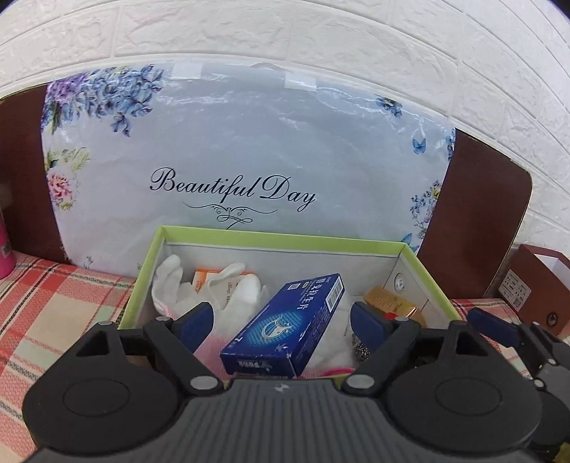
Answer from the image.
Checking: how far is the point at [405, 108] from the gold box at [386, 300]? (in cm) 21 centimeters
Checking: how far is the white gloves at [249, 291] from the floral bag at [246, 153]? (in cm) 13 centimeters
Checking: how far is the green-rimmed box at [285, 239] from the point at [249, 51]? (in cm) 20 centimeters
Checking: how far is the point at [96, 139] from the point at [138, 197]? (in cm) 8 centimeters
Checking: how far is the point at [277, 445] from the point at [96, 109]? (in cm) 31 centimeters
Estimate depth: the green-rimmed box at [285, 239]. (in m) 0.27 meters
